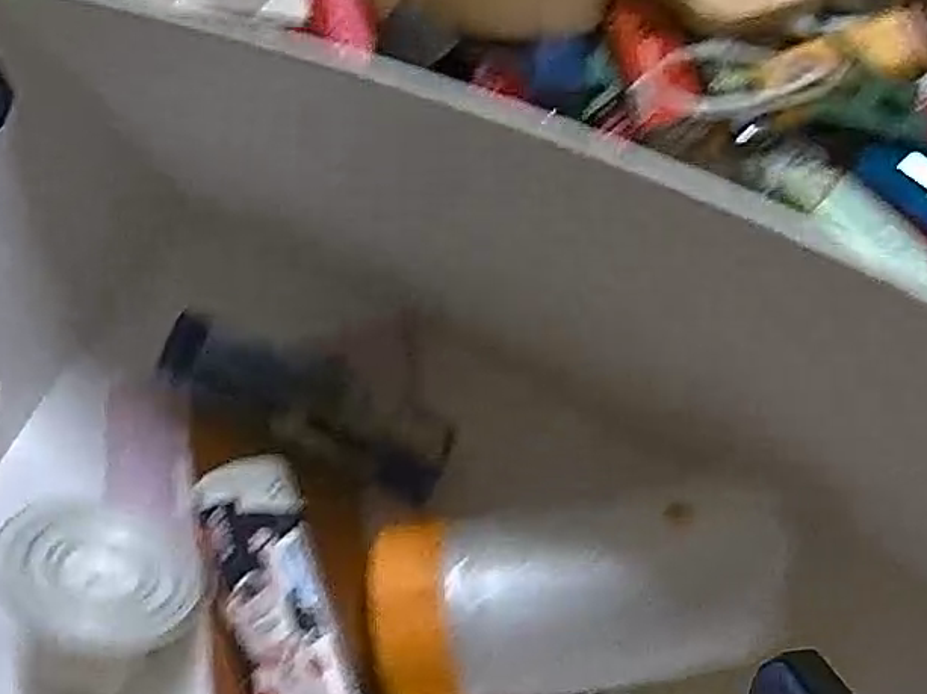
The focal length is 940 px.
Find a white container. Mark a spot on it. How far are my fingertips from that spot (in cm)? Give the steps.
Where the fingertips would meet: pixel (364, 645), depth ≈ 12.9 cm
White container: pixel (663, 581), depth ≈ 17.7 cm
Forward = object depth - fingertip depth = 17.7 - 12.9 = 4.8 cm
Right of the fingertips ≈ 6.0 cm
Down from the fingertips ≈ 0.2 cm
Distance = √(forward² + right² + down²) = √(4.8² + 6.0² + 0.2²) = 7.7 cm
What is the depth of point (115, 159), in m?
0.275
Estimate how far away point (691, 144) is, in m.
0.269
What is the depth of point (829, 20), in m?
0.255
